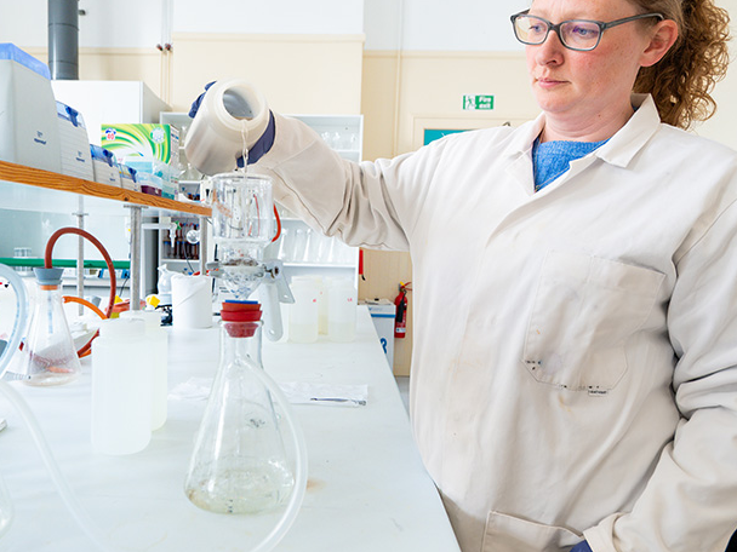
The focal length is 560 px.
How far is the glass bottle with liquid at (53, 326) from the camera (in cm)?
126.0
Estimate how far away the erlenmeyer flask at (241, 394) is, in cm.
74.7
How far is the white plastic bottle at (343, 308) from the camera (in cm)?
189.3
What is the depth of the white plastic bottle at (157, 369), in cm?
99.4
